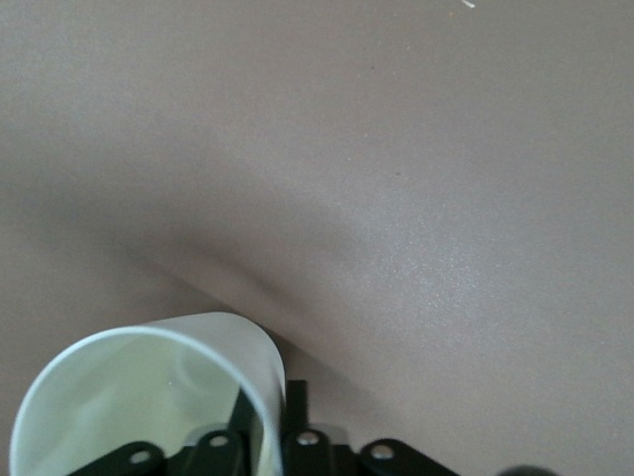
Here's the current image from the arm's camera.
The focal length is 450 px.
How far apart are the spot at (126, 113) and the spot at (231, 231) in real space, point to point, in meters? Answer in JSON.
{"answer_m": 0.072}
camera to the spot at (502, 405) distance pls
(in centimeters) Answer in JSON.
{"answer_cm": 19.9}
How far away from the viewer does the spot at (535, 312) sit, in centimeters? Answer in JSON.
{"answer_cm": 20.0}
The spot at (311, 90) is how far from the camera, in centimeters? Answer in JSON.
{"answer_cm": 19.9}
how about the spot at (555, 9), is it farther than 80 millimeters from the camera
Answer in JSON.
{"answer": true}
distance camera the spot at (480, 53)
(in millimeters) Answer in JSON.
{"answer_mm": 201}
